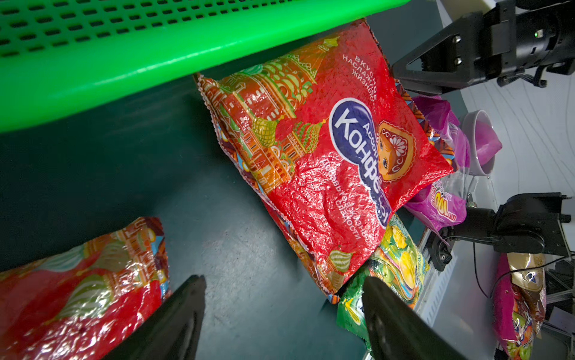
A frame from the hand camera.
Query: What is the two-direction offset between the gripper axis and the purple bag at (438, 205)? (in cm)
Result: 20.2 centimeters to the right, 6.5 centimeters down.
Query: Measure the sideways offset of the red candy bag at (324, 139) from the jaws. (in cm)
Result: 3.2 centimeters to the right.
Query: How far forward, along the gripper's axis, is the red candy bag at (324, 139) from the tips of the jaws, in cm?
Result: 9.5 centimeters.
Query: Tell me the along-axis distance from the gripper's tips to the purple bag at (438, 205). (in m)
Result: 0.156 meters.
